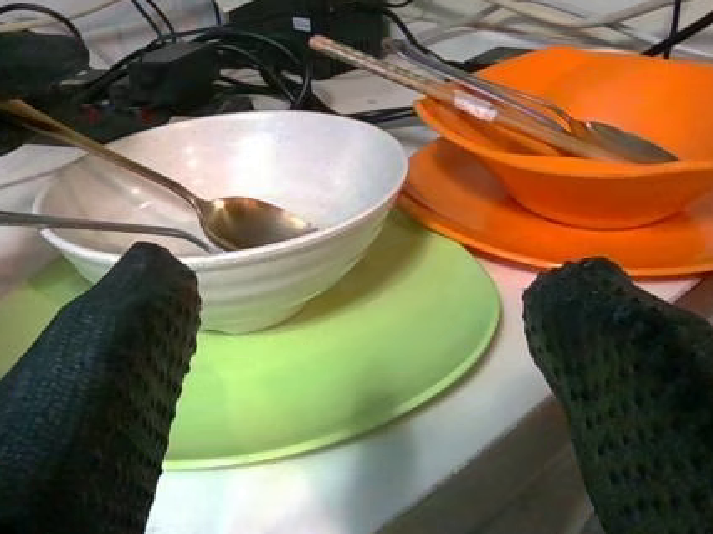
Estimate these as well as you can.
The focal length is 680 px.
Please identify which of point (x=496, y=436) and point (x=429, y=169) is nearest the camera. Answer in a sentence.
Of point (x=429, y=169) and point (x=496, y=436), the one nearer the lens is point (x=496, y=436).
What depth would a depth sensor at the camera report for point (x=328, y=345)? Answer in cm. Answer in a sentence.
Point (x=328, y=345) lies at roughly 28 cm from the camera.
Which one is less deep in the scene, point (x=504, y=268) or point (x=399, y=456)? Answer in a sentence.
For point (x=504, y=268) versus point (x=399, y=456), closer to the camera is point (x=399, y=456).
